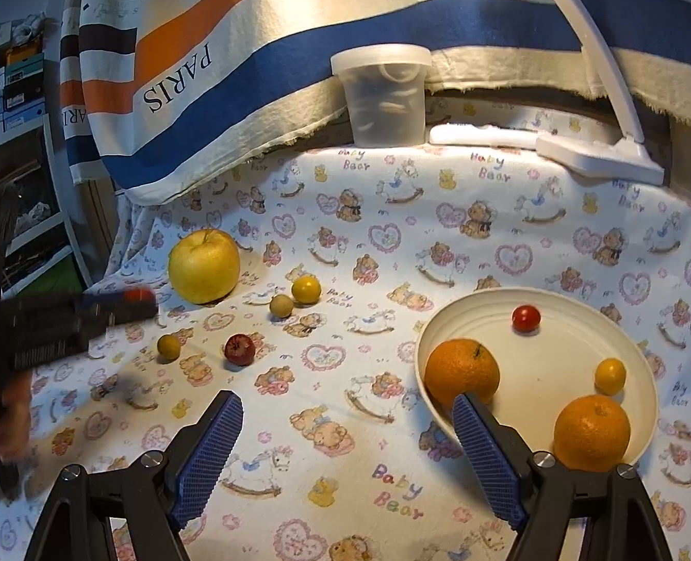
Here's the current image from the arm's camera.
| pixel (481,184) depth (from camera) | 25 centimetres |
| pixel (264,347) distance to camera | 27 centimetres |
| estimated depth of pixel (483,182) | 25 centimetres |
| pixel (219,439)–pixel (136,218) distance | 59 centimetres |
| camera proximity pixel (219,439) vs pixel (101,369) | pixel (219,439) |
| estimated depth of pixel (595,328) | 21 centimetres |
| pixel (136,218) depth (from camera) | 52 centimetres |
